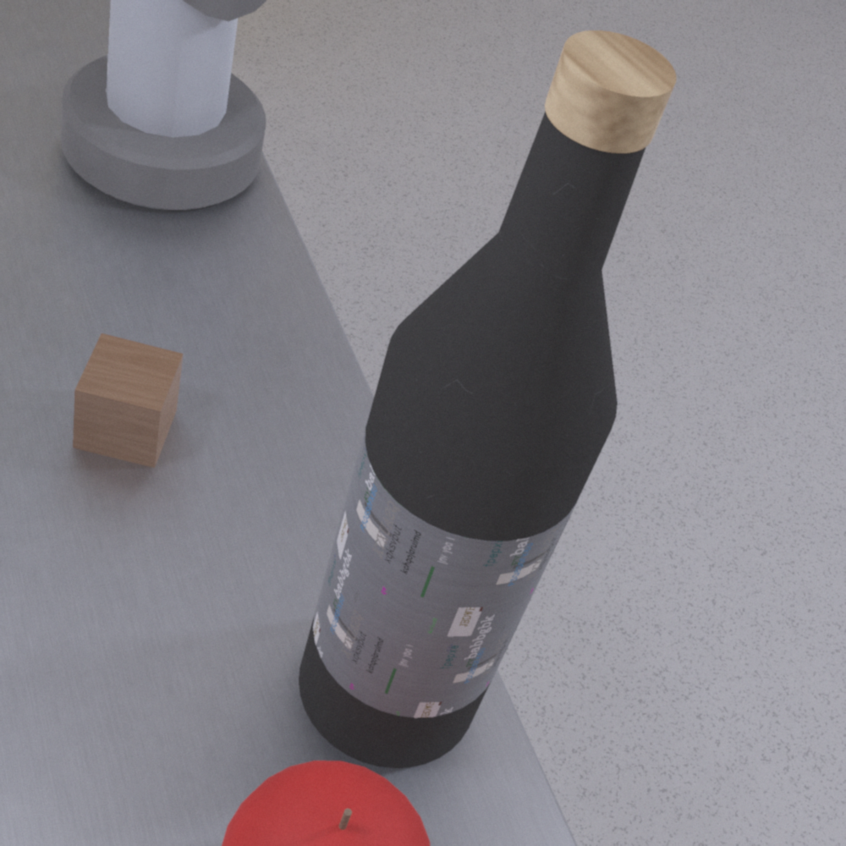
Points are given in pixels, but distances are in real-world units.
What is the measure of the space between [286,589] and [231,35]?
31.1cm

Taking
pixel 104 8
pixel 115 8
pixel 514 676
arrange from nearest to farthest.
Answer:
pixel 115 8 < pixel 104 8 < pixel 514 676

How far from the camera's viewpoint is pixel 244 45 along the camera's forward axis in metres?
2.06

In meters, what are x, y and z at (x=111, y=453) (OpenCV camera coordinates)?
(-0.143, 0.014, 0.591)

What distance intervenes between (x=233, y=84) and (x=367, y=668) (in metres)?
0.41

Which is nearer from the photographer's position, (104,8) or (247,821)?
(247,821)

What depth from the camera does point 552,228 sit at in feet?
1.15

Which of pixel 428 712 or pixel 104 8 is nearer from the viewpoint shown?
pixel 428 712

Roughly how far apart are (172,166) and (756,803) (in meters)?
0.94

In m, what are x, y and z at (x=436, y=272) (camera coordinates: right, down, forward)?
(0.018, -0.207, 1.777)

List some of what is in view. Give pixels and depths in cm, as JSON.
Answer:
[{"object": "cube", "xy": [126, 400], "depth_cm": 56.6}]

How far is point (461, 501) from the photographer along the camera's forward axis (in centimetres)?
39.7

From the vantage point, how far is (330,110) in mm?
1989

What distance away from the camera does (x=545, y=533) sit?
1.374 ft

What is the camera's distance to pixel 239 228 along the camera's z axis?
2.372ft

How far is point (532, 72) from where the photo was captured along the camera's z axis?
7.218ft

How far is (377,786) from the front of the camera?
440 millimetres

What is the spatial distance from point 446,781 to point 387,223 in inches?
54.31
